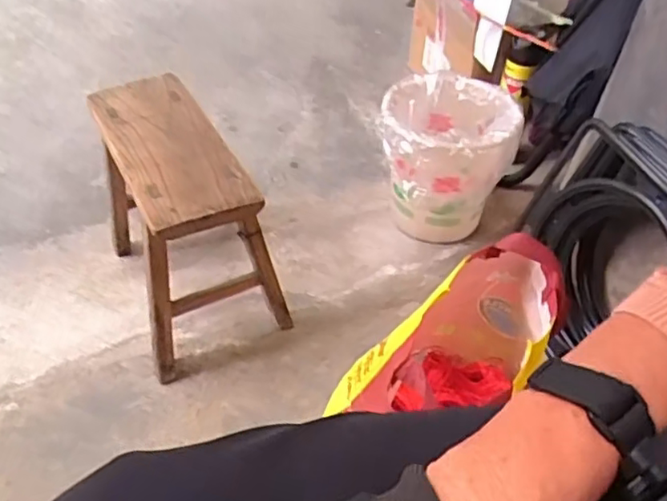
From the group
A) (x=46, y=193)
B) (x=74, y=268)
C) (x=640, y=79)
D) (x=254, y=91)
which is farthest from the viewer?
(x=254, y=91)

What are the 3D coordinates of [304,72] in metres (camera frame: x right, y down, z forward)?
(-0.068, -0.410, 1.398)

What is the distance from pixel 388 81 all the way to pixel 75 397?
95.2 centimetres

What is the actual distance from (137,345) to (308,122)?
600 millimetres

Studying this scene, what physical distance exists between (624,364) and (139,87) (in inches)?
31.85

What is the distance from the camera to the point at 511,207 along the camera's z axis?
1120mm

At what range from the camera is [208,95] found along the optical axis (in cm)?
133.2

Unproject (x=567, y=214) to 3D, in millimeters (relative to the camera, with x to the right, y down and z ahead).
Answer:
(330, -50, 852)

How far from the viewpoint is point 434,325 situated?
808 millimetres

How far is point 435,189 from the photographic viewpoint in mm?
961

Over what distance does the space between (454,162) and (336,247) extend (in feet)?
0.917

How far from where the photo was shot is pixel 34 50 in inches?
57.52

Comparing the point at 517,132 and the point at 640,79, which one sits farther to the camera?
the point at 517,132

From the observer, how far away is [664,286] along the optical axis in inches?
12.33

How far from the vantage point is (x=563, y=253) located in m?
0.899

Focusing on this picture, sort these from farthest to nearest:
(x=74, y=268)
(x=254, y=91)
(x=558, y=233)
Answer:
(x=254, y=91), (x=74, y=268), (x=558, y=233)

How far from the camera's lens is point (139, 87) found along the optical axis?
0.902 meters

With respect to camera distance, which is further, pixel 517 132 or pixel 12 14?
pixel 12 14

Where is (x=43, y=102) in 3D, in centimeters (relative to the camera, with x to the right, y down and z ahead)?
(-62.9, -32.1, 131.4)

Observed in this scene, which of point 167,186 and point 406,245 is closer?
point 167,186

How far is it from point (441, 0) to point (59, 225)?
794 millimetres

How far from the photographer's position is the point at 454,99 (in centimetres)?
101.5

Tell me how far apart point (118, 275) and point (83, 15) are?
0.913 metres
